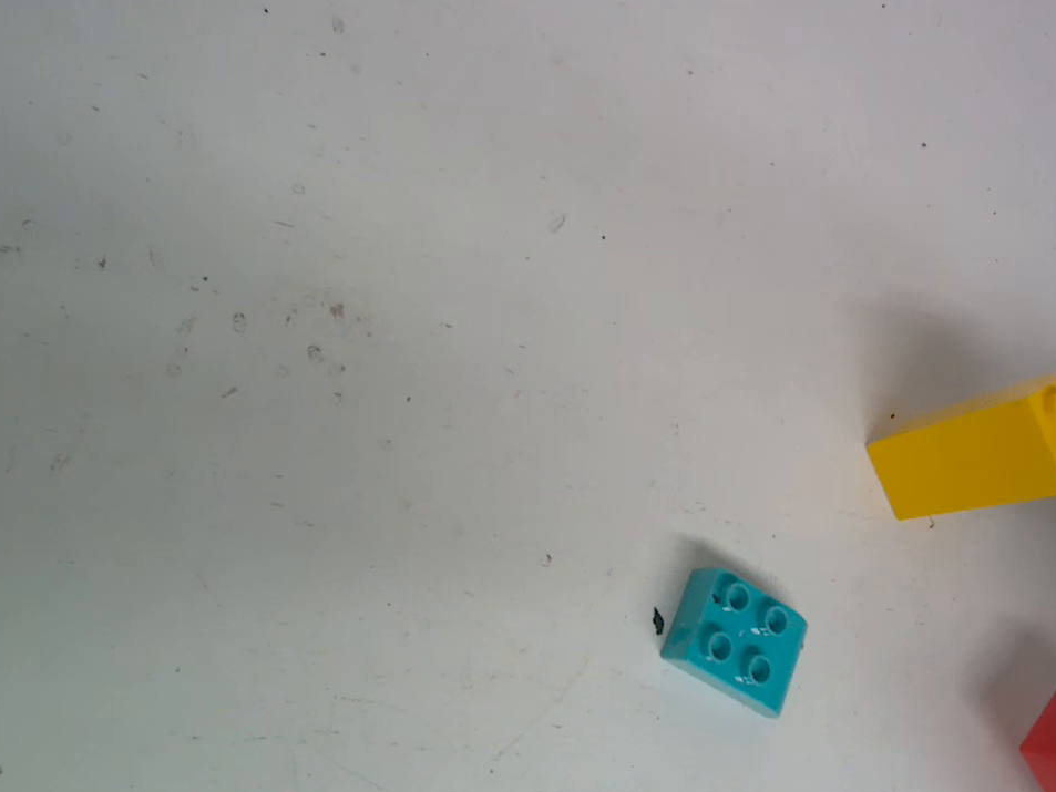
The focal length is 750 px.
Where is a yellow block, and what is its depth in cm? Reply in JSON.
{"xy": [1023, 444], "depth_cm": 24.4}
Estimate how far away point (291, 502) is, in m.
0.218
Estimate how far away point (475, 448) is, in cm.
24.3
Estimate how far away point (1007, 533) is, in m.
0.328
